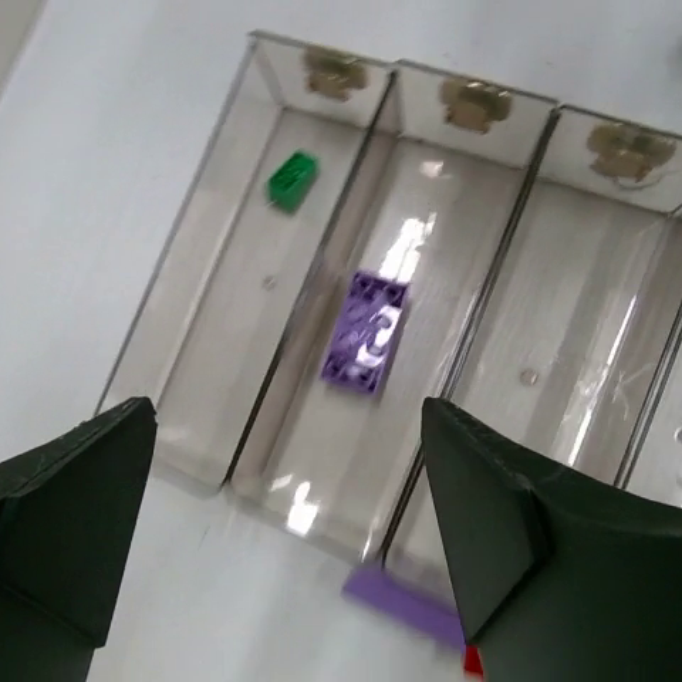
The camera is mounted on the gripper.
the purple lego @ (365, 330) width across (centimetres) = 3
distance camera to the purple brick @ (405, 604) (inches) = 11
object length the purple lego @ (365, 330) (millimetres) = 63
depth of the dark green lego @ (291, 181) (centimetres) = 33
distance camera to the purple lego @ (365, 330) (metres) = 0.30
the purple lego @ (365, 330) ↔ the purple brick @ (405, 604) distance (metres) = 0.14
